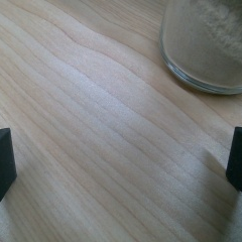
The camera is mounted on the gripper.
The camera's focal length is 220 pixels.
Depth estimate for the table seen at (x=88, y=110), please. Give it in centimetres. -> Close to 12.8 cm.
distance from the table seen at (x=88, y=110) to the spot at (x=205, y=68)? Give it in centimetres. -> About 6.9 cm apart.
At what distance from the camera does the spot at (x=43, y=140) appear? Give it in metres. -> That's 0.116 m.
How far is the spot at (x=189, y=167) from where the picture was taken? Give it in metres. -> About 0.119 m.
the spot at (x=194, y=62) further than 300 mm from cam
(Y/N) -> N
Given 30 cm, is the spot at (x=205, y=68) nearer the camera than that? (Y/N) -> Y
